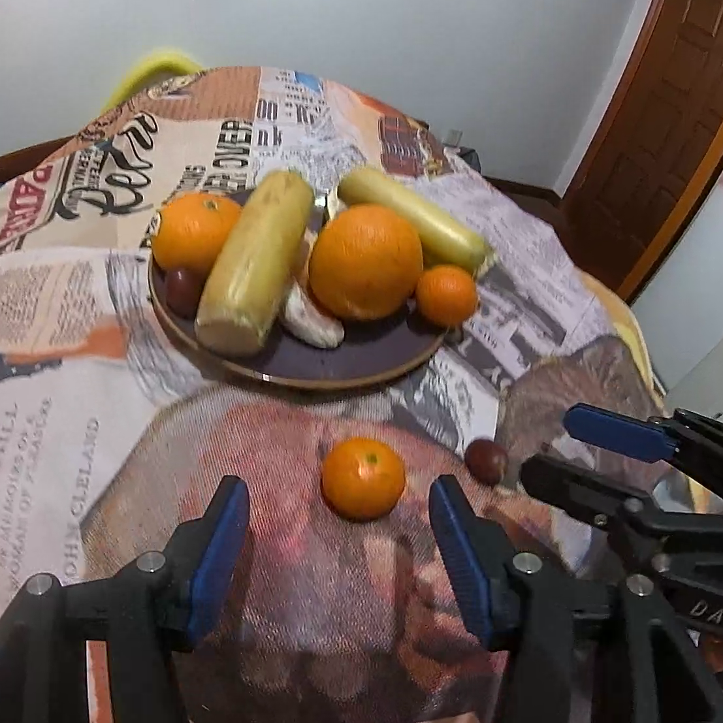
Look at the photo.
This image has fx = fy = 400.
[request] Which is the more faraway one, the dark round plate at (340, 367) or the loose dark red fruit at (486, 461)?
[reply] Looks like the dark round plate.
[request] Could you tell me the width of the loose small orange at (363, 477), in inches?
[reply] Approximately 1.3 inches.
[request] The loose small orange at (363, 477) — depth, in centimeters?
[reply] Looks like 15.0 centimeters.
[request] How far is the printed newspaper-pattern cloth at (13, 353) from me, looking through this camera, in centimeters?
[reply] About 16.6 centimeters.
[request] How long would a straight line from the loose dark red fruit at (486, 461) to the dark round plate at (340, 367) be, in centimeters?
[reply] About 8.9 centimeters apart.
